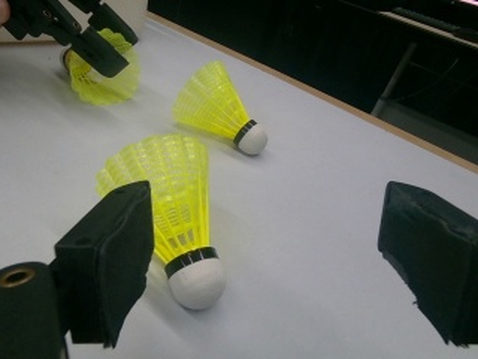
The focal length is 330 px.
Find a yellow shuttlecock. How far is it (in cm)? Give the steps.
Position in the image: (165, 160)
Edge pixels: (133, 144), (222, 266)
Size in the image = √((222 - 133)² + (266 - 144)²) = 151 px
True size ≈ 7.5 cm
Depth = focal length × true size / size in the image = 330 × 7.5 / 151 = 16.4 cm
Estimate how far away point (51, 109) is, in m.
0.265
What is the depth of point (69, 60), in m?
0.295
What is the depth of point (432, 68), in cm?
143.2
